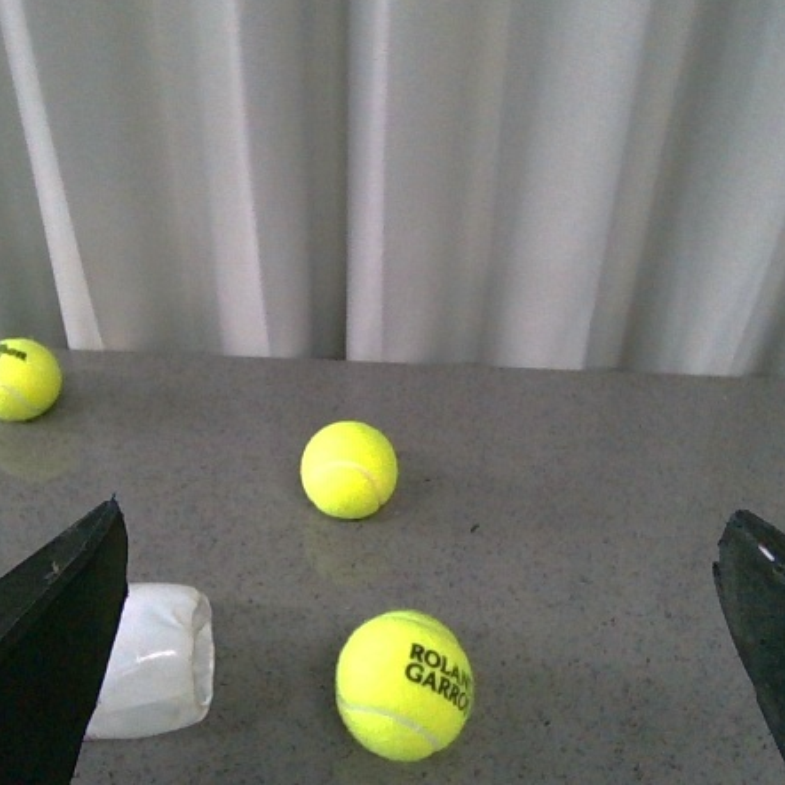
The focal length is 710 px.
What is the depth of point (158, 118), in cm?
60.9
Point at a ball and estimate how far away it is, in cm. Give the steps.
Position in the image: (405, 679)
Edge pixels: (341, 717), (465, 655)
Apparent size = √((465 − 341)² + (717 − 655)²) = 139 px
Physical size ≈ 6.6 cm
Depth = focal length × physical size ÷ apparent size = 710 × 6.6 ÷ 139 = 33.7 cm
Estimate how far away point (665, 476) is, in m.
0.551
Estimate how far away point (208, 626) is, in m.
0.372
